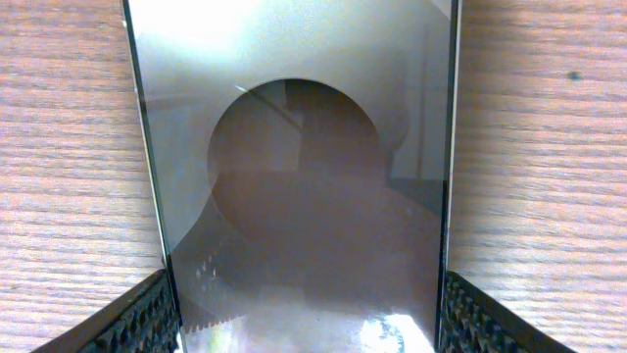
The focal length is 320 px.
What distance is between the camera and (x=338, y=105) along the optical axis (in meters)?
0.080

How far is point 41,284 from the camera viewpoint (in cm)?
10.1

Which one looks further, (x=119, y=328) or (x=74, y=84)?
(x=74, y=84)

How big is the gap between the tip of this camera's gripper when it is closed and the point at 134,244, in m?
0.056

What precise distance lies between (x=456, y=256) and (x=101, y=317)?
0.092 meters

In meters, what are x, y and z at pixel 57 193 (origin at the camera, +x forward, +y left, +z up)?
(0.094, 0.077, -0.005)

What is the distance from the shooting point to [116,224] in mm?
95

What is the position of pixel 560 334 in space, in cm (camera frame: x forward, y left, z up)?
(10.1, -7.8, -5.1)

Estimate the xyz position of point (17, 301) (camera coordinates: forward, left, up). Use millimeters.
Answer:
(103, 97, -41)

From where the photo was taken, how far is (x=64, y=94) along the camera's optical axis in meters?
0.087

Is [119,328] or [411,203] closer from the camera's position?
[119,328]

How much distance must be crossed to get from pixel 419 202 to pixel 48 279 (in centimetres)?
11.7

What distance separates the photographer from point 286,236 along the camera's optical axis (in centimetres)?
8.8

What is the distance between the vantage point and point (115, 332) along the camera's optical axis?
0.063m

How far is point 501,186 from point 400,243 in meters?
0.033

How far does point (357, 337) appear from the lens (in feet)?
0.310

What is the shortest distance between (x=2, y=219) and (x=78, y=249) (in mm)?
24

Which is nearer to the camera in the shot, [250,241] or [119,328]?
[119,328]

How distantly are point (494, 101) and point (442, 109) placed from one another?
16 millimetres

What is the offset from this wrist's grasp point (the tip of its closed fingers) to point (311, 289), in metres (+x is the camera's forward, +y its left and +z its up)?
(-0.004, 0.000, 0.001)

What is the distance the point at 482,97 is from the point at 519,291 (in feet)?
0.201

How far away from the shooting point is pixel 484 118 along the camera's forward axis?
85mm

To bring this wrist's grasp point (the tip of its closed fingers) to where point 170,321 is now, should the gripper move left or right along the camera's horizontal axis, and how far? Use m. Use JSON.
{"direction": "left", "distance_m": 0.039}

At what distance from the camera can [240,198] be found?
86 millimetres
